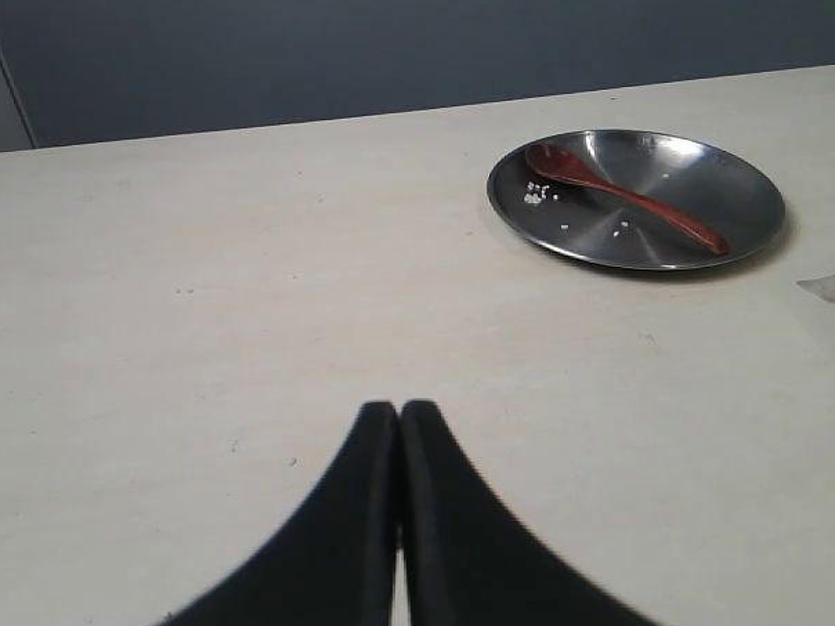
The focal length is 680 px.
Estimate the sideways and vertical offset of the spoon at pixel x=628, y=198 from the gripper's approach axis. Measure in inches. Right: 6.5 in / down: 1.9 in.
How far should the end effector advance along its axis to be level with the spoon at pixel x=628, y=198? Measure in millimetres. 363 mm.
